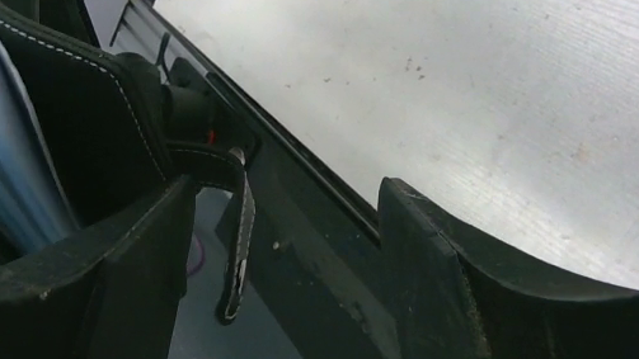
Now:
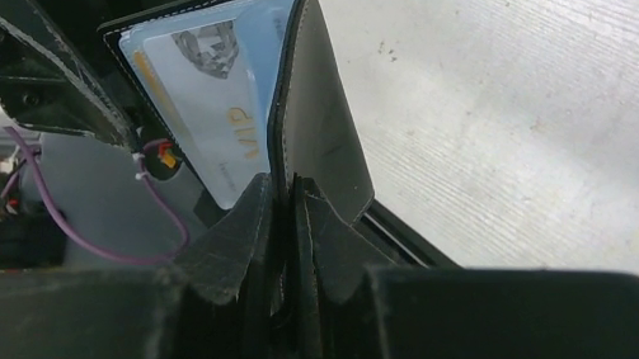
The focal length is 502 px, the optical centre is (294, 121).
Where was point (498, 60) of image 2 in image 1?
[535, 78]
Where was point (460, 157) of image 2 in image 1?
[490, 187]
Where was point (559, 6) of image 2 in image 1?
[606, 18]
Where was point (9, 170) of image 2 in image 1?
hidden
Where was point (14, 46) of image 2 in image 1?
out of view
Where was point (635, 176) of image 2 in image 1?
out of view
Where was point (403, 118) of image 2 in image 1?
[429, 141]
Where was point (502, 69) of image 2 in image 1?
[539, 88]
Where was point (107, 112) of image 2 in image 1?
moved
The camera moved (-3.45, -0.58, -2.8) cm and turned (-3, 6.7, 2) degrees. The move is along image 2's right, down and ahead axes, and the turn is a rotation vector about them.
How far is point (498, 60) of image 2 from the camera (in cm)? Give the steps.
Match in image 1: (535, 78)
Lens distortion: small
With the camera's turn undone = (535, 78) rotated by (3, -6.7, -2) degrees = (466, 47)
Parallax in x = 466 - 498 = -32 px
Pixels from centre = 466 - 294 = 172 px
Depth = (focal length * move right - pixels from centre * move ahead) / parallax = (502 * (-3.45) - 172 * (-2.8)) / (-32) = (-1731.9 - (-481.6)) / (-32) = -1250.3 / (-32) = 39.1 cm
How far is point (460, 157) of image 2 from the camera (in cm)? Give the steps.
Match in image 1: (490, 187)
Lens distortion: small
With the camera's turn undone = (490, 187) rotated by (3, -6.7, -2) degrees = (426, 153)
Parallax in x = 426 - 460 = -34 px
Pixels from centre = 426 - 294 = 132 px
Depth = (focal length * move right - pixels from centre * move ahead) / parallax = (502 * (-3.45) - 132 * (-2.8)) / (-34) = (-1731.9 - (-369.6)) / (-34) = -1362.3 / (-34) = 40.1 cm
